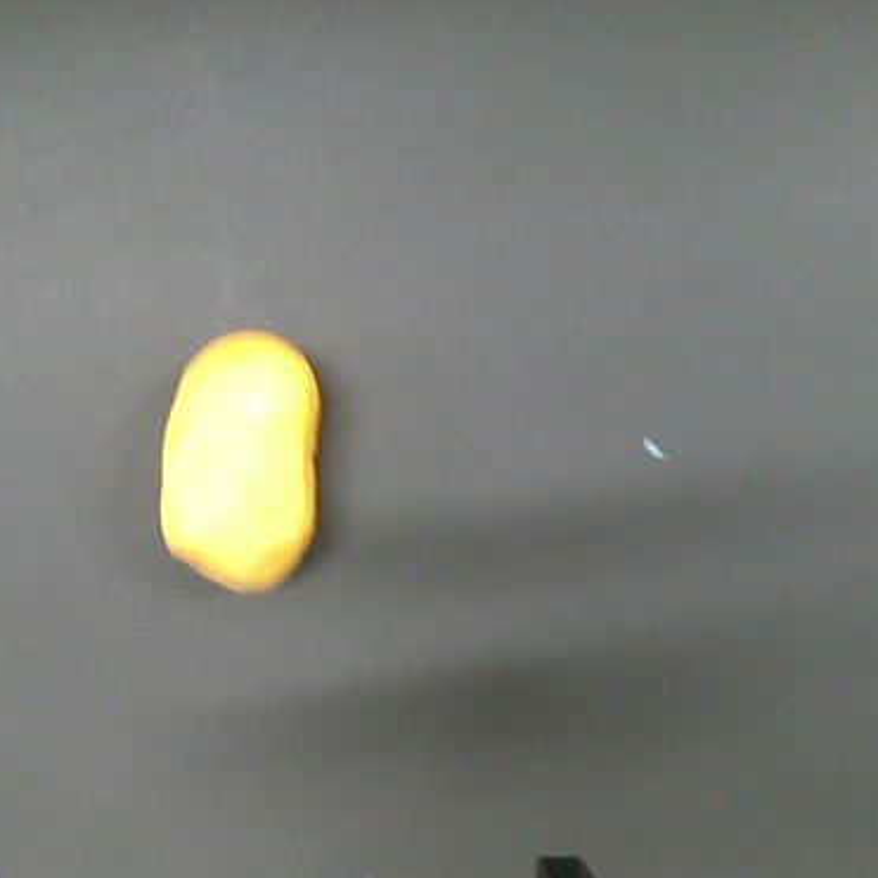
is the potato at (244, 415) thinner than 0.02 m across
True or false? false
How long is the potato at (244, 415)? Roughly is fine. around 0.09 m
